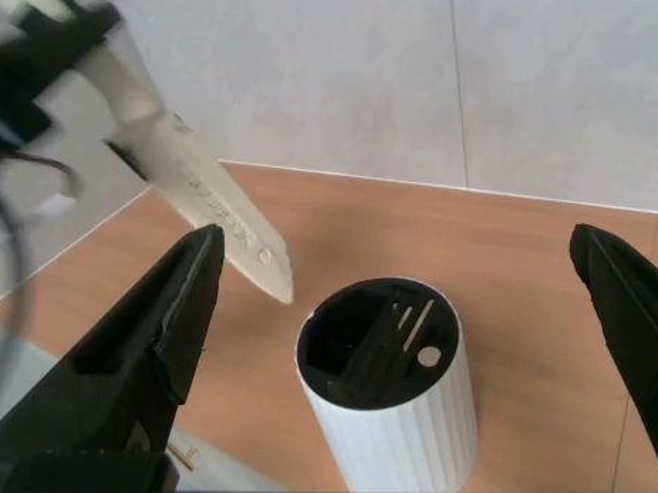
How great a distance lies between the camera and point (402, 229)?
2.652ft

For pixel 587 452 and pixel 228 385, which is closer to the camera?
pixel 587 452

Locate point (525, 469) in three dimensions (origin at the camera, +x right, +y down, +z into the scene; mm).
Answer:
(196, 223, 446)

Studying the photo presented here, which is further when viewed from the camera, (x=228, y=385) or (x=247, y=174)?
(x=247, y=174)

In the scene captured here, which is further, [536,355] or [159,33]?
[159,33]

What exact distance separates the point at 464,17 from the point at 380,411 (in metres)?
0.580

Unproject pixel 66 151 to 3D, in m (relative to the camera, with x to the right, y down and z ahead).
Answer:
(-0.546, -0.199, 1.008)

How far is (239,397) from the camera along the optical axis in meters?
0.622

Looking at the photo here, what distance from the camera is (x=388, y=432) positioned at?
13.68 inches

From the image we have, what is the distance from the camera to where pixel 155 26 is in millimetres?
1042

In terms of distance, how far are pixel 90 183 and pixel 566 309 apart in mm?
984

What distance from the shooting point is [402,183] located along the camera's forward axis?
92.4 cm

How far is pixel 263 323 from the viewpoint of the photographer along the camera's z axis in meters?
0.719

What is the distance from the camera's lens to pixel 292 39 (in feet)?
2.814

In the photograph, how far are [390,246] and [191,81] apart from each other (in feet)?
2.141

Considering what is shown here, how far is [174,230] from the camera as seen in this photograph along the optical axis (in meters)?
1.025

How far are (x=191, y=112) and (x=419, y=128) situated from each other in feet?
2.037

